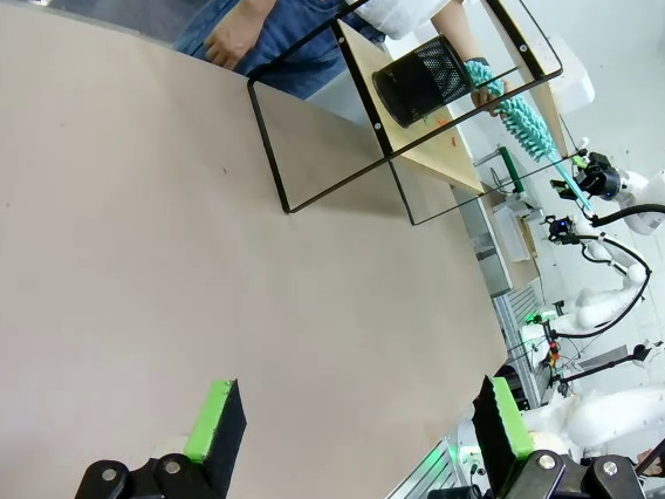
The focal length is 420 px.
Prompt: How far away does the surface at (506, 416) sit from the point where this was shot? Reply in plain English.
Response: The distance between the lens and the surface at (506, 416) is 11.0 cm.

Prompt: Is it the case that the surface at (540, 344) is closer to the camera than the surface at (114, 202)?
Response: no

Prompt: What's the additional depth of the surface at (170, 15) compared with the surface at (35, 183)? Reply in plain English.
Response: Depth-wise, the surface at (170, 15) exceeds the surface at (35, 183) by 130.8 cm.

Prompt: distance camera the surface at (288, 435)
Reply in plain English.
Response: The scene depth at the surface at (288, 435) is 40.6 cm.

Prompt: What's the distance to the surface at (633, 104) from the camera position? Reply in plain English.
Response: Along the camera's viewing axis, the surface at (633, 104) is 261.1 cm out.

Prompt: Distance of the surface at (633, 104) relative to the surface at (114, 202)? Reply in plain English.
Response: The segment joining the surface at (114, 202) and the surface at (633, 104) has a length of 360.0 cm.

